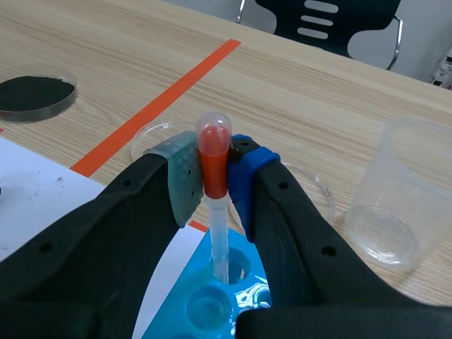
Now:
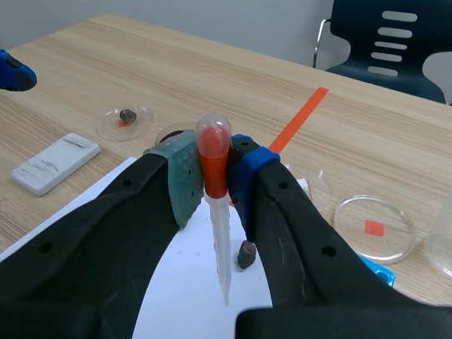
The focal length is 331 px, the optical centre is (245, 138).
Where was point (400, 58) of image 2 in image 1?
[326, 35]
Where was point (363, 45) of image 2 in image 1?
[289, 18]
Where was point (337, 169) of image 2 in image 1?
[241, 129]
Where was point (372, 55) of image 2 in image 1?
[298, 30]
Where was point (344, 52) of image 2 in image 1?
[270, 25]
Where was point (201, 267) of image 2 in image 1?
hidden
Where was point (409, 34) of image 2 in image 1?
[335, 9]
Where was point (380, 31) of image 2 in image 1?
[306, 4]
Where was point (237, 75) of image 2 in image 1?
[128, 20]
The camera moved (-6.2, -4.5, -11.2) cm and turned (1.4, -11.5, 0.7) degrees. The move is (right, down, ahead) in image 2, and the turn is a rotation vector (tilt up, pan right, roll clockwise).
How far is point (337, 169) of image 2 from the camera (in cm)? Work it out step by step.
Match in image 1: (241, 129)
Lens distortion: small
With the camera's turn undone = (241, 129) rotated by (-1.4, 11.5, -0.7) degrees = (308, 137)
Parallax in y = 137 − 169 = -32 px
Pixels from centre = 137 − 138 = -1 px
Depth = (focal length × move down − pixels from centre × move ahead) / parallax = (331 × (-4.5) − (-1) × (-11.2)) / (-32) = (-1489.5 − 11.2) / (-32) = -1500.7 / (-32) = 46.9 cm
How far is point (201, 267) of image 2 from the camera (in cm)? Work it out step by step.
Match in image 1: hidden, so can't triangulate
Depth by eye ≈ 35.0 cm
